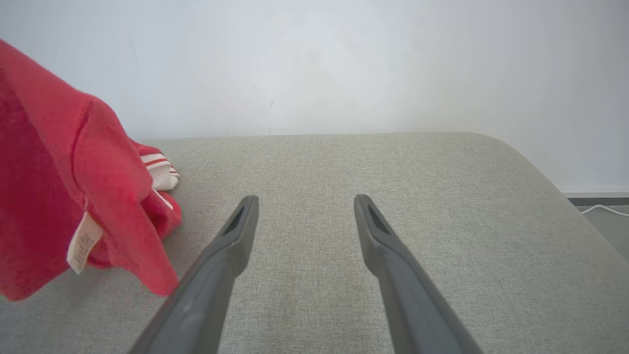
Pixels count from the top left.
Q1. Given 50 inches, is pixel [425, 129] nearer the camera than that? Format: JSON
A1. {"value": true}

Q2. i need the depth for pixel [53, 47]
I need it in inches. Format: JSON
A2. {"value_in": 17.7}

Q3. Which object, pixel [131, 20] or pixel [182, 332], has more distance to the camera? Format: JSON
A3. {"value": "pixel [131, 20]"}

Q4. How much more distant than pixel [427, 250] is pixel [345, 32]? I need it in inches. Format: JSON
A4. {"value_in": 7.8}

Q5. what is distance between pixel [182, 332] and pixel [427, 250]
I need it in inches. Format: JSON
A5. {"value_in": 9.0}

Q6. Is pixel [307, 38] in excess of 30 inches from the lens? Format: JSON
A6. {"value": false}

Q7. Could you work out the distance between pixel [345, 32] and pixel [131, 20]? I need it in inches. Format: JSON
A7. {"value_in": 15.3}

